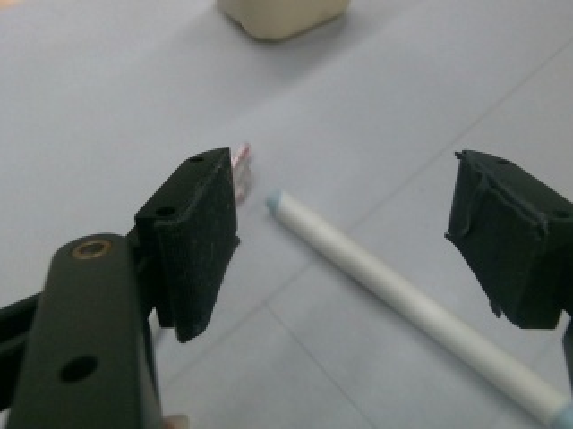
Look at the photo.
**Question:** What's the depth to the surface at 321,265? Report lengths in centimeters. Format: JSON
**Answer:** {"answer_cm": 17.3}

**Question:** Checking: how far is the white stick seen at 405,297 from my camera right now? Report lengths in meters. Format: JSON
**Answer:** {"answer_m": 0.153}

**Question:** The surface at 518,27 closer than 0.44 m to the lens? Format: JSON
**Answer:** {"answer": true}

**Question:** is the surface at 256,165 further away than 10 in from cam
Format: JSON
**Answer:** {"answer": false}

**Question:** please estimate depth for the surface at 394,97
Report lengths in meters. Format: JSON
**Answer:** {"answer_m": 0.224}

